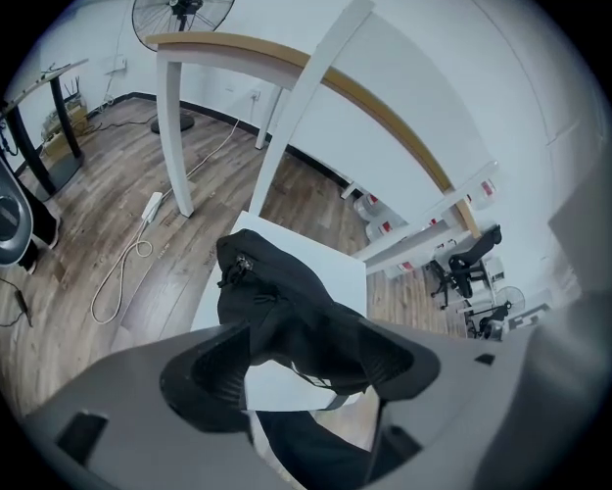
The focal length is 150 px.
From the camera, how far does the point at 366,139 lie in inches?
7.28

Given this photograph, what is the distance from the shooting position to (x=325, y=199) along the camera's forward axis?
1.271 meters

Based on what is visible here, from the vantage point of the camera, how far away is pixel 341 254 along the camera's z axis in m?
0.437

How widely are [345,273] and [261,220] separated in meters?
0.271

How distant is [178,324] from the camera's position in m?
0.476

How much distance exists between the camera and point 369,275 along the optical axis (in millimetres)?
1128

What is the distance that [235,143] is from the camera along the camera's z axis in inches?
43.15

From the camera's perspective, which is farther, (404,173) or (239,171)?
(239,171)

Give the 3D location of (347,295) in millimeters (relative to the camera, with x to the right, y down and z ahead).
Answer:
(112, 137, 382)

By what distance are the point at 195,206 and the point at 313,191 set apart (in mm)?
907

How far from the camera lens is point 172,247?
0.588 meters

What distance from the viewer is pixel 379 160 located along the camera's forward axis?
20.7cm

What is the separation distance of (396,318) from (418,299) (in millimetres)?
567

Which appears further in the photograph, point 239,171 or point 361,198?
point 361,198

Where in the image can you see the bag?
(288,309)

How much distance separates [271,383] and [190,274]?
1.983 feet

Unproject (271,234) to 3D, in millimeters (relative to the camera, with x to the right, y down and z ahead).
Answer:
(-85, -26, 361)

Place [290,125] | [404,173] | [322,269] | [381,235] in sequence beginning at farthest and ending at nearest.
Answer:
[381,235] → [322,269] → [404,173] → [290,125]
